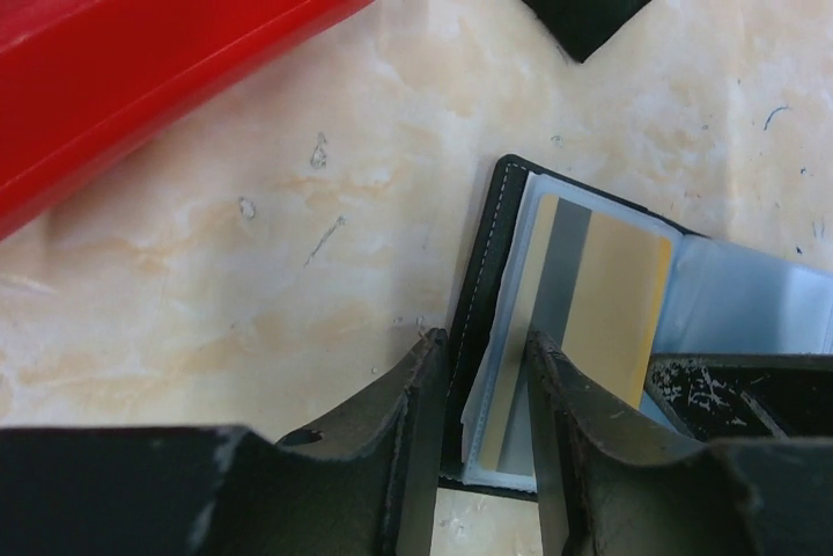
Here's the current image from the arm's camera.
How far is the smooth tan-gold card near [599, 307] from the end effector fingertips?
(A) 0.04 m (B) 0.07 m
(A) 0.04 m

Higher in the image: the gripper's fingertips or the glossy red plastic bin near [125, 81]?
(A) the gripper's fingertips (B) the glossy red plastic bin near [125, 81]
(B) the glossy red plastic bin near [125, 81]

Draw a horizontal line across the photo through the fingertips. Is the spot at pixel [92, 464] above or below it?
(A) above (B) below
(B) below

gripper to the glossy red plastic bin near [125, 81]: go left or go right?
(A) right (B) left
(B) left

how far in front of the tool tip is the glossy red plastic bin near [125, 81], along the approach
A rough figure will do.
0.01 m.

